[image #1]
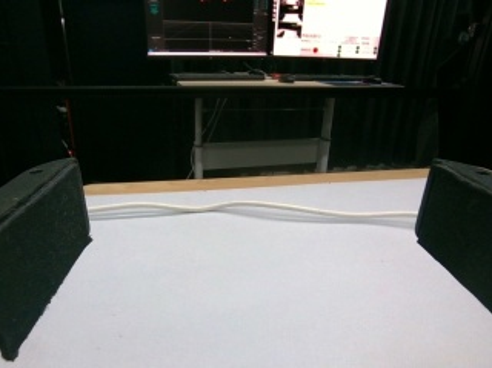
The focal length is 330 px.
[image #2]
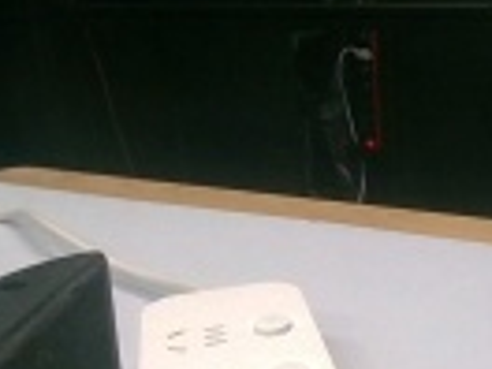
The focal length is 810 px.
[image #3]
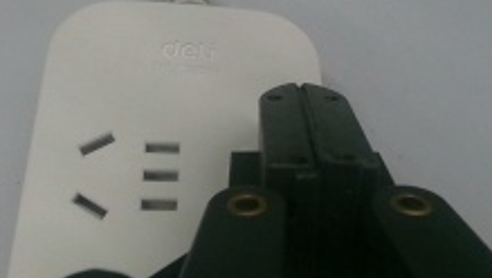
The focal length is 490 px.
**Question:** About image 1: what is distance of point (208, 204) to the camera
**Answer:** 45.4 centimeters or so.

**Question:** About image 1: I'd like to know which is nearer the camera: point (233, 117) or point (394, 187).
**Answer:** Pretty sure it's point (394, 187).

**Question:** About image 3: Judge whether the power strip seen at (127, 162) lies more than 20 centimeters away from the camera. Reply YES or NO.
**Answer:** NO.

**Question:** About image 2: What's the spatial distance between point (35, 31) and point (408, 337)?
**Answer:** approx 135.4 centimeters

